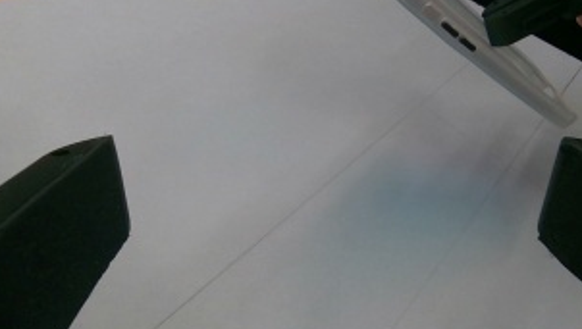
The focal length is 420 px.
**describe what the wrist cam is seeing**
Dark gripper parts at the edges over a pale surface with thin diagonal lines and a bluish patch, plus part of a whitish object with dark slots at the upper right.

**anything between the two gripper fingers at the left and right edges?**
no, nothing between them

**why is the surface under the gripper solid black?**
It isn't black, it's a pale greyish white with a faint bluish patch.

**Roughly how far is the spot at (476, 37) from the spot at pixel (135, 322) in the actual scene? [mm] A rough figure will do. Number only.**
221

